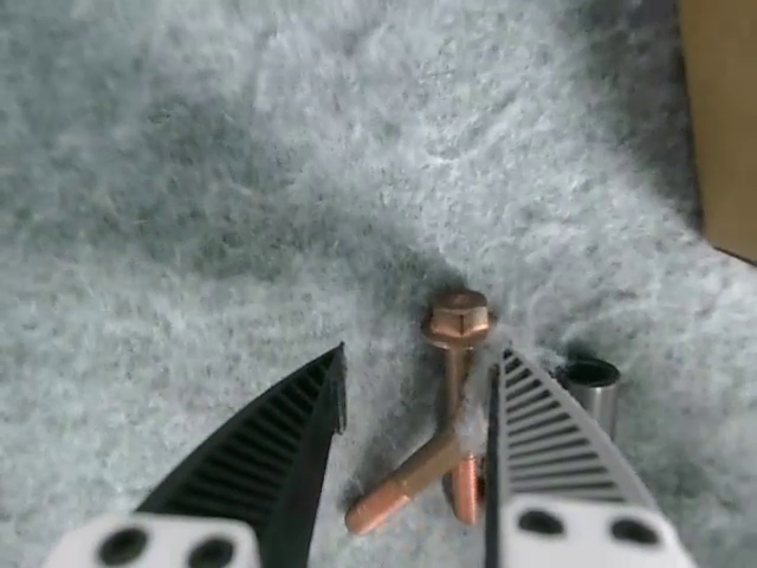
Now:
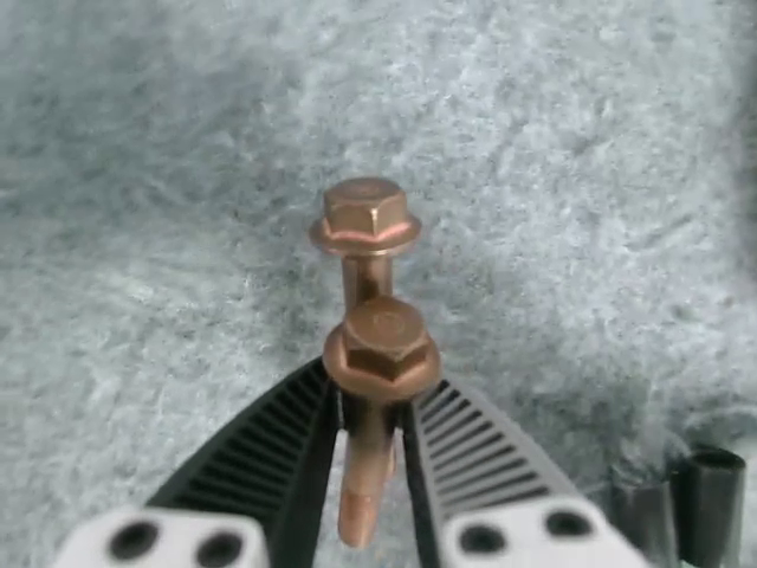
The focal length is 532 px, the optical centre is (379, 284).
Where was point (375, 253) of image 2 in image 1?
moved
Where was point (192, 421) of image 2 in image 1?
[53, 447]
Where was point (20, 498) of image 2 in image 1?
out of view
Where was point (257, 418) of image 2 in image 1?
on the gripper
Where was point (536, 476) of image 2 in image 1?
on the gripper
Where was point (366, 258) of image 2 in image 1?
moved
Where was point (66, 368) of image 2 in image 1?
out of view
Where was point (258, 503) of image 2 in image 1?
on the gripper
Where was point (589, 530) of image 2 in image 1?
on the gripper
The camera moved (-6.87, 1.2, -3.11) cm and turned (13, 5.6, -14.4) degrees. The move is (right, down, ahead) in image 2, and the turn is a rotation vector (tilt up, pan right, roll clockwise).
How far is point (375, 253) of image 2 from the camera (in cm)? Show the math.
In image 1: it moved, so can't triangulate
Estimated depth: about 10.1 cm
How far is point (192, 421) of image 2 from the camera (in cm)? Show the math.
In image 1: (53, 447)
Lens distortion: small
With the camera's turn undone = (53, 447) rotated by (-13, -5.6, 14.4) degrees = (-110, 496)
Shift in x = -110 - 192 = -302 px
Pixels from centre = -110 - 379 = -489 px
Depth = (focal length * move right - pixels from centre * move ahead) / shift = (532 * (-6.87) - (-489) * (-3.11)) / (-302) = (-3654.84 - 1520.79) / (-302) = -5175.63 / (-302) = 17.1 cm
